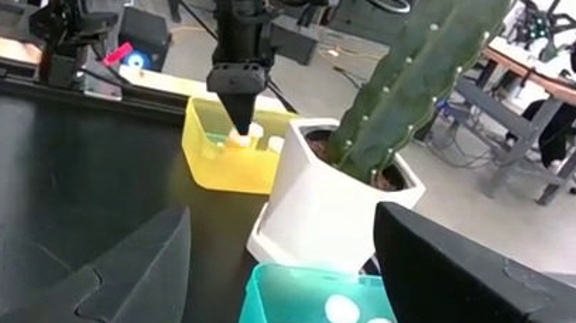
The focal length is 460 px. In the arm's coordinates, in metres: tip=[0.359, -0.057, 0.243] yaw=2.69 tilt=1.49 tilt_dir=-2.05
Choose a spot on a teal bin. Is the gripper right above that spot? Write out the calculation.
Teal bin: at (287, 291)
Going straight down, the gripper lands: below the picture
Gap right in the picture ≈ 0.092 m
Gap up in the picture ≈ 0.208 m
Picture right, in the arm's axes = (cos(yaw), sin(yaw)) = (cos(2.69), sin(2.69)) = (-0.900, 0.436)
Picture up, in the arm's axes = (-sin(yaw), cos(yaw)) = (-0.436, -0.900)
Move = gap right * picture right + gap up * picture up = 0.092 * (-0.900, 0.436) + 0.208 * (-0.436, -0.900) = (-0.173, -0.147) m
Goal = tip + move = (0.359, -0.057) + (-0.173, -0.147) = (0.186, -0.204) m
Distance to move = sqrt((-0.173)^2 + (-0.147)^2) = 0.227 m
Lined up (within 0.02 m)? 0.227 >= 0.02, so no
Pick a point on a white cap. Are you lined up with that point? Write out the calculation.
White cap: at (340, 308)
Going straight down, the gripper lands: below the picture
Gap right in the picture ≈ 0.127 m
Gap up in the picture ≈ 0.182 m
Picture right, in the arm's axes = (cos(yaw), sin(yaw)) = (cos(2.69), sin(2.69)) = (-0.900, 0.436)
Picture up, in the arm's axes = (-sin(yaw), cos(yaw)) = (-0.436, -0.900)
Move = gap right * picture right + gap up * picture up = 0.127 * (-0.900, 0.436) + 0.182 * (-0.436, -0.900) = (-0.194, -0.108) m
Goal = tip + move = (0.359, -0.057) + (-0.194, -0.108) = (0.165, -0.165) m
Distance to move = sqrt((-0.194)^2 + (-0.108)^2) = 0.222 m
Lined up (within 0.02 m)? 0.222 >= 0.02, so no
